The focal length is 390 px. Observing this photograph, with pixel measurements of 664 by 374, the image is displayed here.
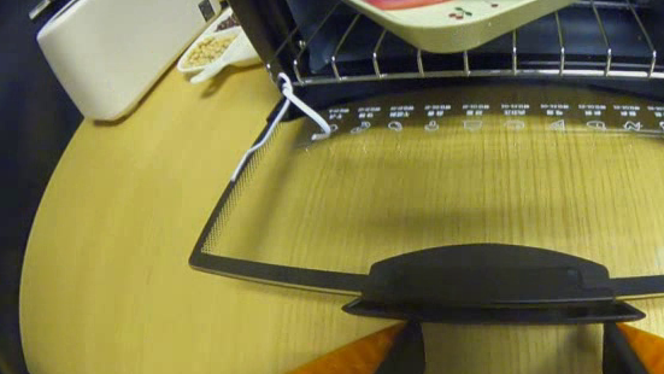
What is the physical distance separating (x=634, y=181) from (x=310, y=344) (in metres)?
0.200

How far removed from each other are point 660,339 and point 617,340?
0.054ft

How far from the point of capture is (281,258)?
0.221m

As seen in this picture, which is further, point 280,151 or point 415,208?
point 280,151

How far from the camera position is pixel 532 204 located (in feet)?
0.598

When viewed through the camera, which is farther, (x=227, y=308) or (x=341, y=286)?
(x=227, y=308)

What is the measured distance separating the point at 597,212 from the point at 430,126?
11.7cm

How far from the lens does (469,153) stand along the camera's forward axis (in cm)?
21.4

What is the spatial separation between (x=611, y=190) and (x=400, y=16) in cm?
14.9

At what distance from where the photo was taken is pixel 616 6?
0.189 metres

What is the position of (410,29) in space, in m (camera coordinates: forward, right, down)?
(0.149, 0.027, -0.073)

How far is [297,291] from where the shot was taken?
207mm

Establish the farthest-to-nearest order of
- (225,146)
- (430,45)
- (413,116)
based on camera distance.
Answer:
1. (225,146)
2. (413,116)
3. (430,45)

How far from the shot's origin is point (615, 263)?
0.482 feet

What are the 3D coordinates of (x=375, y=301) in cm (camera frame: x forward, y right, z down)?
(15.3, 1.5, 5.2)

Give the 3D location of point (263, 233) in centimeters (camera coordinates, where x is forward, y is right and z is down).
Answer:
(23.7, -4.3, 3.1)

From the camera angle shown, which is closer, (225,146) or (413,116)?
(413,116)

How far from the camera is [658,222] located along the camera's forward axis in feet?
0.484

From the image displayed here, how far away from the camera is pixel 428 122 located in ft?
0.781

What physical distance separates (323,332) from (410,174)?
0.110 m

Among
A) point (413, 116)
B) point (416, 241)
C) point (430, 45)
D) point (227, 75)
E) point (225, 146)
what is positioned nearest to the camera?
point (430, 45)

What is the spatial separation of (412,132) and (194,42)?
0.311 m

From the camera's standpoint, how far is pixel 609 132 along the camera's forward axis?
18.6cm
